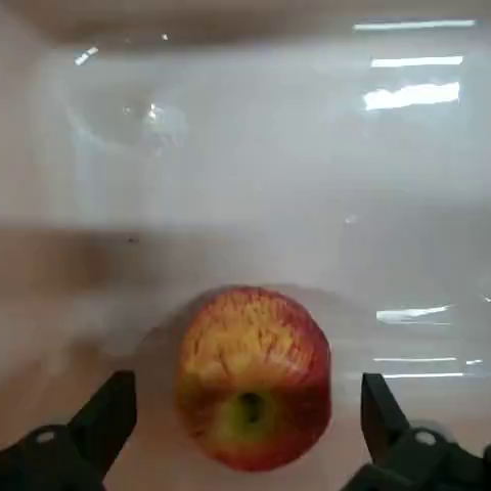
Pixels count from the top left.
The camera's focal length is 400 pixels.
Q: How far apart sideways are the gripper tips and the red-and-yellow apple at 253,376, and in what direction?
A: Estimate: 0.2 cm to the right.
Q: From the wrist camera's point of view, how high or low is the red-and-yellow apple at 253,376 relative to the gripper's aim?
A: Shift 0.7 cm up to line up.
